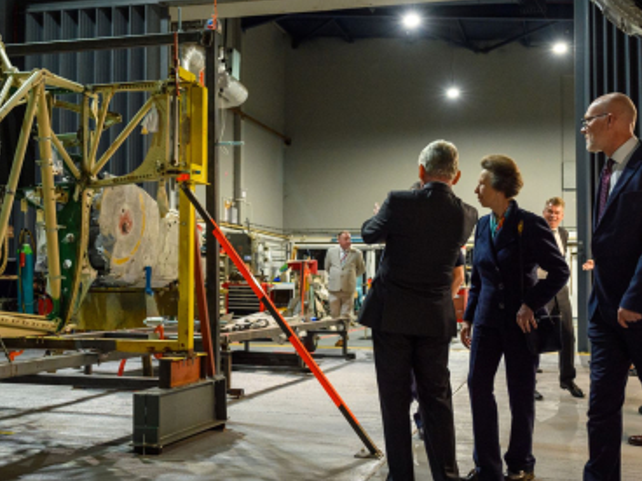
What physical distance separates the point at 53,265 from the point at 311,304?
24.3 ft

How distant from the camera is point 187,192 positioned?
5.38 metres

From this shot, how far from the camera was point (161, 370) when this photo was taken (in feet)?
16.9

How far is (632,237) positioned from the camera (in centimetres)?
346

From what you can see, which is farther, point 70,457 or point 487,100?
point 487,100

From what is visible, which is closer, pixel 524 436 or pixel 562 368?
pixel 524 436

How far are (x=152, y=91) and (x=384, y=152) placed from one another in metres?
17.9

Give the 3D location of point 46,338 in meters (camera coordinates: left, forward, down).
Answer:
(1.85, 5.39, 0.66)

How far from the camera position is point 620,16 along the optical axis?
3.37 metres

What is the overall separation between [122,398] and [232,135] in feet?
41.4

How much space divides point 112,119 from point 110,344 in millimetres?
2066

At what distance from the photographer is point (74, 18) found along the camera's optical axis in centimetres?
1192

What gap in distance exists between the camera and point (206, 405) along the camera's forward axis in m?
5.45

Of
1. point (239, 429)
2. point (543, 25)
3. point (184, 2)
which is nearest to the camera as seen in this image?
point (239, 429)

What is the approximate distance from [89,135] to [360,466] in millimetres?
3141

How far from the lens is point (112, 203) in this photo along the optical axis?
5995 millimetres

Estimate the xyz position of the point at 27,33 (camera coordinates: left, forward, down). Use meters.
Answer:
(4.38, 11.71, -3.08)

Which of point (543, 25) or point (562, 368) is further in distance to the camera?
point (543, 25)

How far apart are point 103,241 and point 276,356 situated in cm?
385

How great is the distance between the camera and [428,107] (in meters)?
23.1

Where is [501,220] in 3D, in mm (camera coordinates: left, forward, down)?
(-929, 4175, -105)

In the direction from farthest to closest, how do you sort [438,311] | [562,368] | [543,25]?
[543,25] → [562,368] → [438,311]

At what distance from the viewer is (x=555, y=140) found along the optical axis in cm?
2215
